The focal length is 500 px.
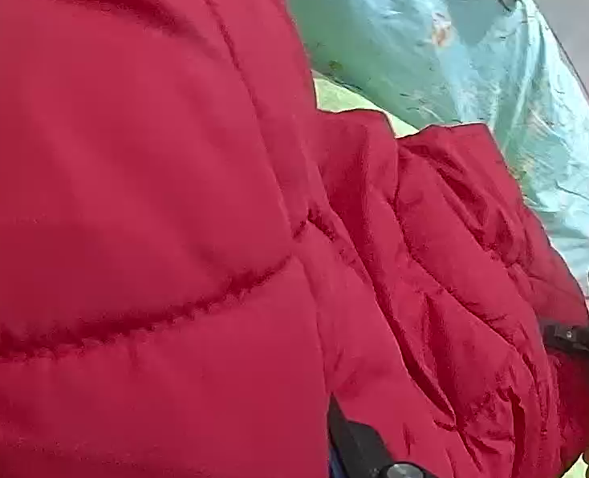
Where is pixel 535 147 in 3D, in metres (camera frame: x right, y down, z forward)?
(0.483, -0.179, 0.884)

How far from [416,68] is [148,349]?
63.4 centimetres

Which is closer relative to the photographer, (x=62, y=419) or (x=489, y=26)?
(x=62, y=419)

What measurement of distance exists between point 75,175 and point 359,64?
55.9cm

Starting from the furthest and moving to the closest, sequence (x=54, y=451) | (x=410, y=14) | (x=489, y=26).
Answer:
(x=489, y=26), (x=410, y=14), (x=54, y=451)

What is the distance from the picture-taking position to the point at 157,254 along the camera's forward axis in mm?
71

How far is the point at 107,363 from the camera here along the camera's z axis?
0.063 metres

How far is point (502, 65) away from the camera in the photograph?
752mm

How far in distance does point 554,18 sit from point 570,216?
18.50 inches

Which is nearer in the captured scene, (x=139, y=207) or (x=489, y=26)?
(x=139, y=207)

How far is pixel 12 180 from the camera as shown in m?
0.063

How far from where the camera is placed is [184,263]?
73 millimetres

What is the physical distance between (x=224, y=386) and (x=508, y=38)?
2.719 feet

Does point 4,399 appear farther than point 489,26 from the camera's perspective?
No

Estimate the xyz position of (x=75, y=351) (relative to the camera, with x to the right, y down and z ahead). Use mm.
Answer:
(-30, 16, 62)

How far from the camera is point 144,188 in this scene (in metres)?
0.073

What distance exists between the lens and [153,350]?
0.067 meters

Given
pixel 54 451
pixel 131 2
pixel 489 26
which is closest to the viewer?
pixel 54 451

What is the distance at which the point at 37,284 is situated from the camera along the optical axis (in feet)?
0.200

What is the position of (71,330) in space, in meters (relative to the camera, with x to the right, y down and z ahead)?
(-0.030, 0.013, 0.062)

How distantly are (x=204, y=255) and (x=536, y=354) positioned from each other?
252 mm

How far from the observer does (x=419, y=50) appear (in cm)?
59.8
